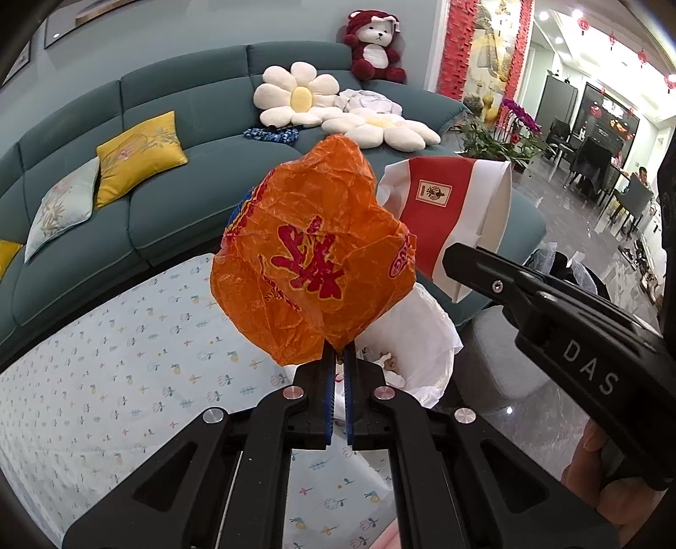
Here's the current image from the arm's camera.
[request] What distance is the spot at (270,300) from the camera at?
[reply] 0.114 m
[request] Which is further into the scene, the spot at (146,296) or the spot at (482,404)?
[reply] The spot at (482,404)
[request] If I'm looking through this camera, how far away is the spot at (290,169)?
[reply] 0.095 m
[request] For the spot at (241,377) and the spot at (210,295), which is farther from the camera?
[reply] The spot at (210,295)
